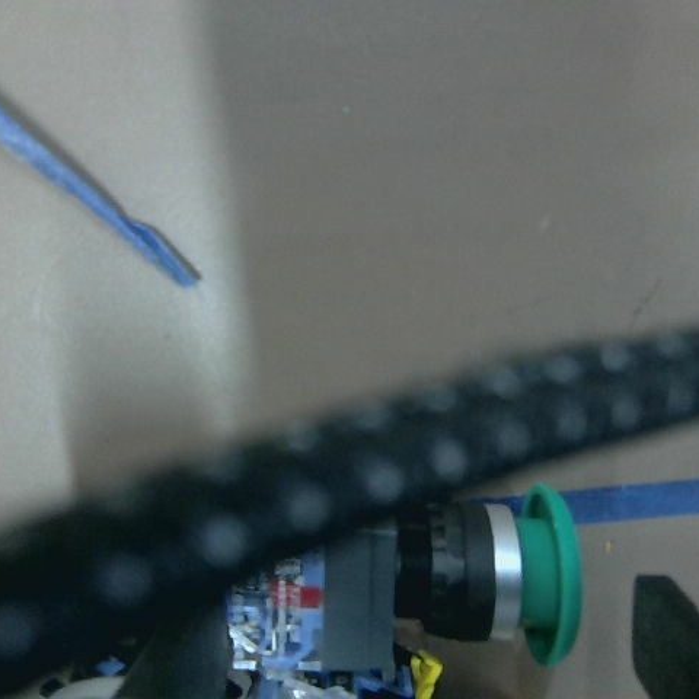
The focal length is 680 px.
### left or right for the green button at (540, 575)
Right

